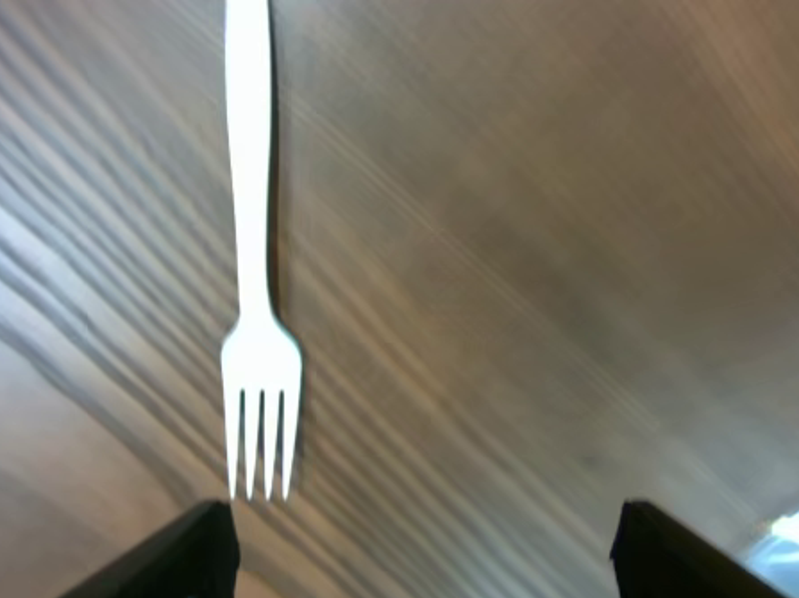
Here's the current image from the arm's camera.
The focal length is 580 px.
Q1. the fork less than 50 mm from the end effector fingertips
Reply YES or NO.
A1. NO

